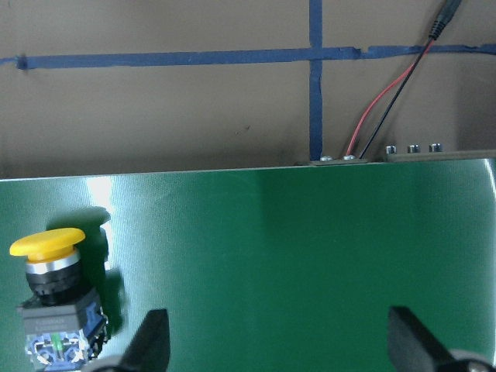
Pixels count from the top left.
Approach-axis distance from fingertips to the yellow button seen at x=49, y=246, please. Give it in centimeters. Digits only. 5.3
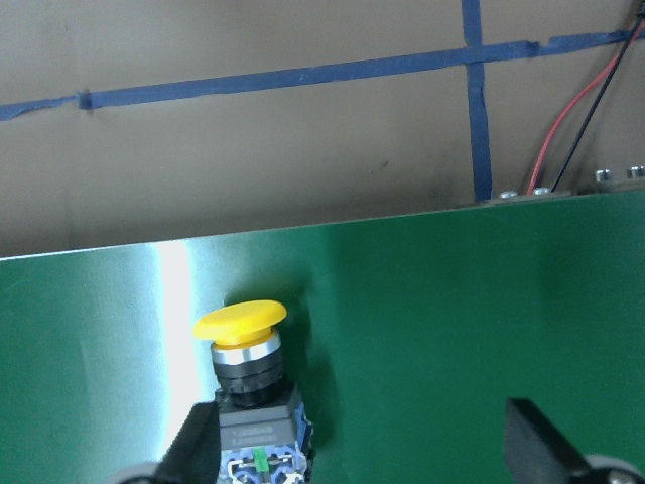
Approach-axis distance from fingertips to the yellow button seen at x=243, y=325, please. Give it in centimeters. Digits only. 3.6
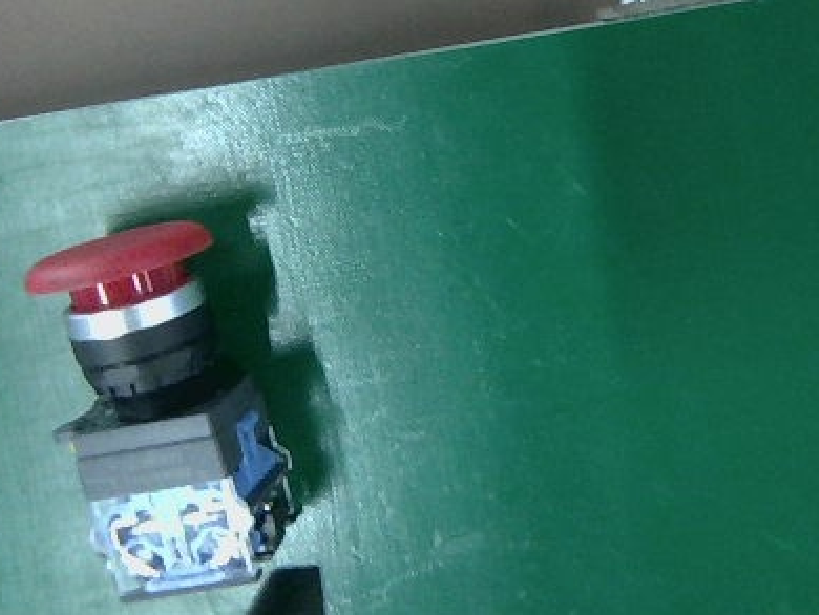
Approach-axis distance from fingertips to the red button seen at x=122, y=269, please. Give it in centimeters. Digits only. 5.7
